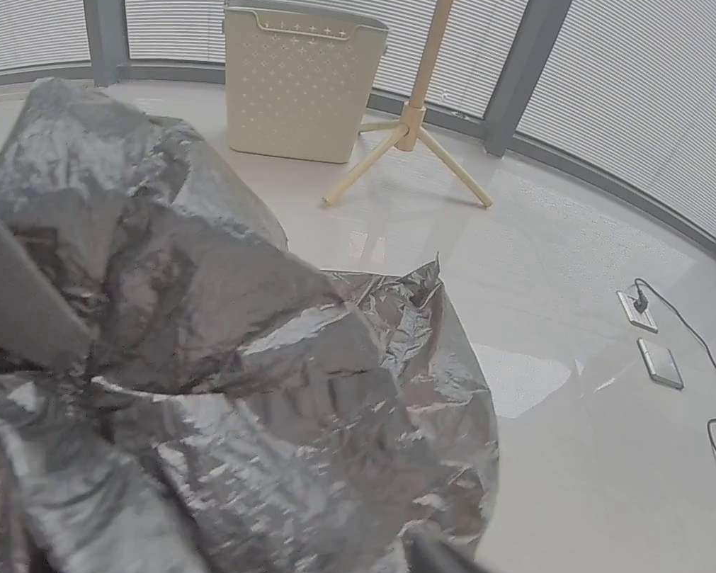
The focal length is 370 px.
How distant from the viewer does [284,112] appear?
0.84 metres

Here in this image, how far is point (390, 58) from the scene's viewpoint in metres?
1.25

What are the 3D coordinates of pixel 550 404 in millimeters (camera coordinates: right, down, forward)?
(339, 189, 585)

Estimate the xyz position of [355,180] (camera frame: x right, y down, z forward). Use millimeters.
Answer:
(-3, -240, 831)

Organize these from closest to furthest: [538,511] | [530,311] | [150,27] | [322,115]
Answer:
[538,511] → [530,311] → [322,115] → [150,27]

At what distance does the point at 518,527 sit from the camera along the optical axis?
42.2cm

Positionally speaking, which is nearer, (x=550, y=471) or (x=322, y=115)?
(x=550, y=471)

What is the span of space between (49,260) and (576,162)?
66.53 inches

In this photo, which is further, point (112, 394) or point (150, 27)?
point (150, 27)

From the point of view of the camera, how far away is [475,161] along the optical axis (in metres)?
1.21

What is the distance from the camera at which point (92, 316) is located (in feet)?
0.23

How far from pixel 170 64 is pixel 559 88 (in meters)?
1.43

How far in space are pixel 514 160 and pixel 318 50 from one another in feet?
2.88

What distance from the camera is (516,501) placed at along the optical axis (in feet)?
1.48

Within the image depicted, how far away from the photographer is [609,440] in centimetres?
56.4

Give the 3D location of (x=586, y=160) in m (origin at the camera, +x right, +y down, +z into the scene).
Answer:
(0.948, -0.542, 1.421)

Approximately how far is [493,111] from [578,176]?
0.44 metres

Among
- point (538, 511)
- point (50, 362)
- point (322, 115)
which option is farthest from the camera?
point (322, 115)

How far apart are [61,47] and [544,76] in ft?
6.17

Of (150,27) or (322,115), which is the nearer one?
(322,115)

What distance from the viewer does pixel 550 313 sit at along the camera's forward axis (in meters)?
0.76

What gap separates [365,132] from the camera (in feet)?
3.75

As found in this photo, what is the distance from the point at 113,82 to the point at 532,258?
1.54 metres
